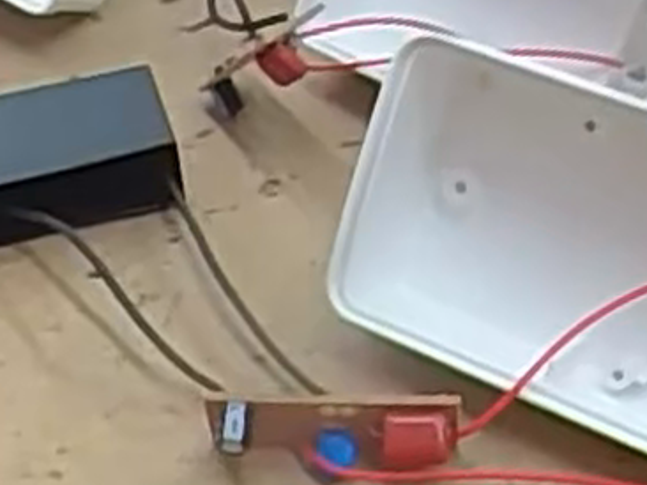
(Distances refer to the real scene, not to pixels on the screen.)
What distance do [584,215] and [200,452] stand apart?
8.4 cm

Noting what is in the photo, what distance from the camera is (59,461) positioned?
245mm

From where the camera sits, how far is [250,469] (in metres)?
0.240

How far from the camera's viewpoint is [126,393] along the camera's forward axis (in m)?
0.255

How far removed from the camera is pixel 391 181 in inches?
9.94

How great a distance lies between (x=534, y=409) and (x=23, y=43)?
0.170m

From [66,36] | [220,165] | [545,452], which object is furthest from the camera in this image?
[66,36]

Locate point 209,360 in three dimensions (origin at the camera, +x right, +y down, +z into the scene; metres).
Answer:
(-0.022, 0.023, 0.260)

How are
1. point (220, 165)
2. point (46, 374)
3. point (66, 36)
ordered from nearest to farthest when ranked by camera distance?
point (46, 374) < point (220, 165) < point (66, 36)

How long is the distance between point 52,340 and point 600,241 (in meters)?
0.109

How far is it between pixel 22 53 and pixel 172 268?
87 mm

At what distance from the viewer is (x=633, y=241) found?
9.86 inches

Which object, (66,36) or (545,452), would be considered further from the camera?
(66,36)

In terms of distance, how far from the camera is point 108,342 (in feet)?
0.867

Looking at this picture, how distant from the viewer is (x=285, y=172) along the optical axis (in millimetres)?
297

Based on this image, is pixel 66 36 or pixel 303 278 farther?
pixel 66 36

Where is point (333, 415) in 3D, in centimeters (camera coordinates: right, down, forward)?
(0.2, 3.1, 23.6)

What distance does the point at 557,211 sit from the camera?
254 mm

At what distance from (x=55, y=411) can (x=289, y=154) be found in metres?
0.082

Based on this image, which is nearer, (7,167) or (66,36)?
(7,167)

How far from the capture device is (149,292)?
273 mm

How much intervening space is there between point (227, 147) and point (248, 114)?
0.012 m

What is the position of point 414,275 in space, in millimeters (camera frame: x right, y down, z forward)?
(18, 6, 259)
